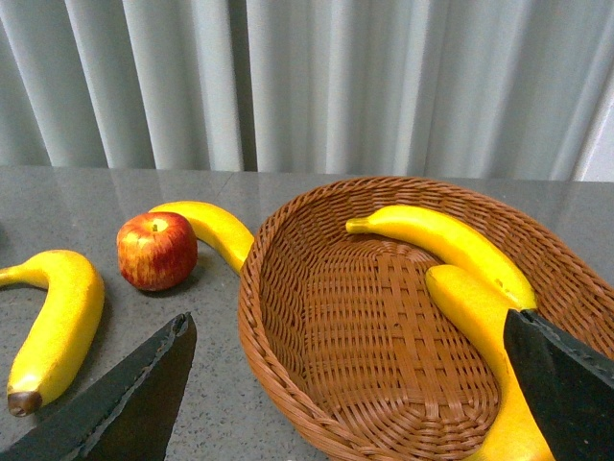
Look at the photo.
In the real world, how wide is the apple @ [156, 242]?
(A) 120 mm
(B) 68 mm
(B) 68 mm
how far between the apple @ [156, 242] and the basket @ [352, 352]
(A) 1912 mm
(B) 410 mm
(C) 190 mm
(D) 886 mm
(C) 190 mm
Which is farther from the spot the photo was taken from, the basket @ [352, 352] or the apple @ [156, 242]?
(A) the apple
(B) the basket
(A) the apple
